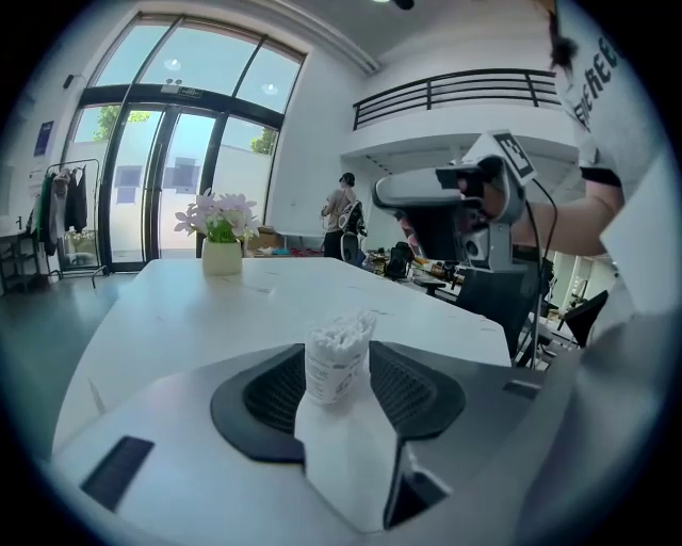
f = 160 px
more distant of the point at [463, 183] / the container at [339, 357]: The point at [463, 183].
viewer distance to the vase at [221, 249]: 1.1 ft.
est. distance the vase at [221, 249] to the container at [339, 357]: 1.2 ft.
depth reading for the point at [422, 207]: 0.4 ft.
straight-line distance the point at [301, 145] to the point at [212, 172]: 4.8 ft.
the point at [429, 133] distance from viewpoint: 5.3 ft.
